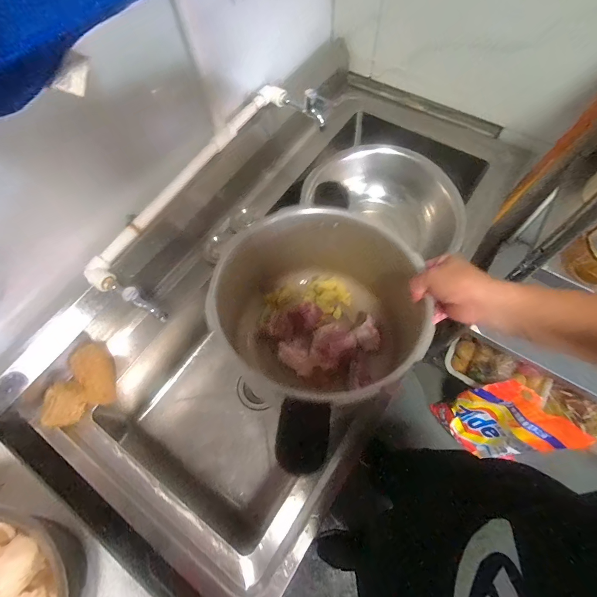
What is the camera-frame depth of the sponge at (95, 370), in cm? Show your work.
Edges: (92, 341), (92, 406)
Actual span across the view ≈ 13.3 cm
Apparent span = 406 − 341 = 65 px
Focal length ≈ 340 px
Distance from the camera = focal length × actual span / apparent span = 340 × 13.3 / 65 = 69.6 cm
